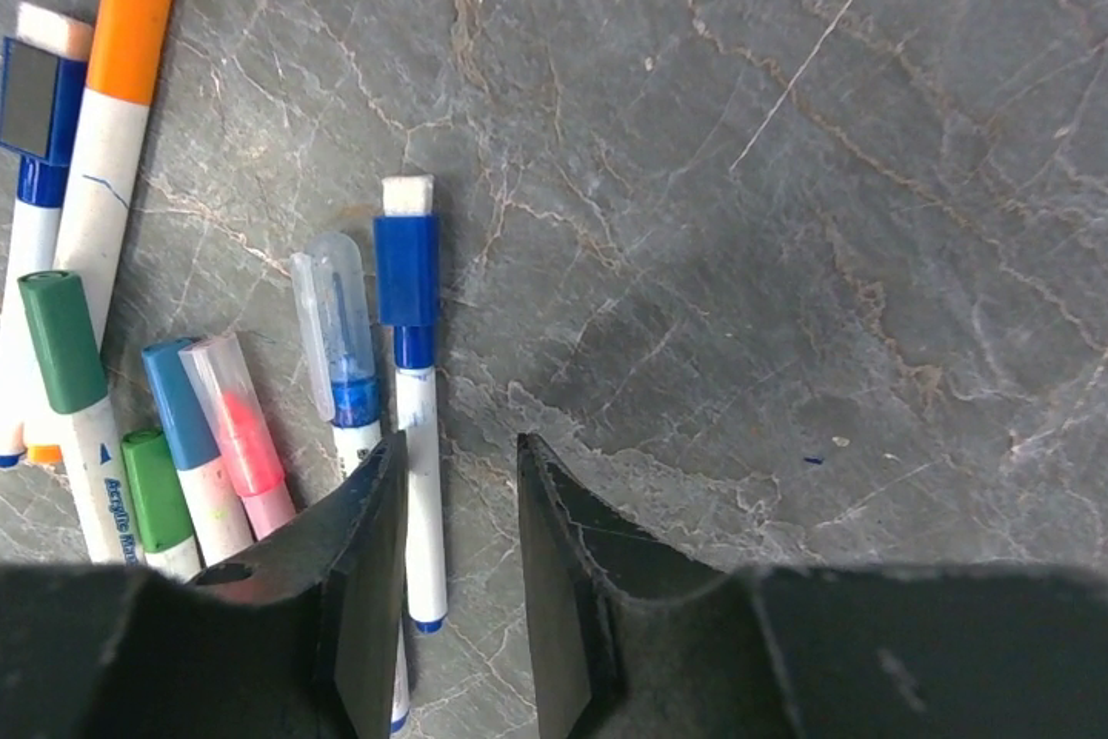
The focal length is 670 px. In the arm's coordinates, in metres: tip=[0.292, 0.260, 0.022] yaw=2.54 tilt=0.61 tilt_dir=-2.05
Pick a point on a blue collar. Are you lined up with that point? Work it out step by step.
Blue collar: at (414, 347)
Going straight down, the gripper lands at: (468, 426)
Offset right in the image: about -0.011 m
Offset up in the image: about 0.021 m
Image right, in the arm's axes = (cos(yaw), sin(yaw)) = (cos(2.54), sin(2.54)) = (-0.824, 0.566)
Image up, in the arm's axes = (-sin(yaw), cos(yaw)) = (-0.566, -0.824)
Move = offset right * image right + offset up * image up = -0.011 * (-0.824, 0.566) + 0.021 * (-0.566, -0.824) = (-0.003, -0.024) m
Target = tip + move = (0.292, 0.260) + (-0.003, -0.024) = (0.289, 0.236) m
Distance to move = sqrt((-0.003)^2 + (-0.024)^2) = 0.024 m
Lined up (within 0.02 m)? 0.024 >= 0.02, so no
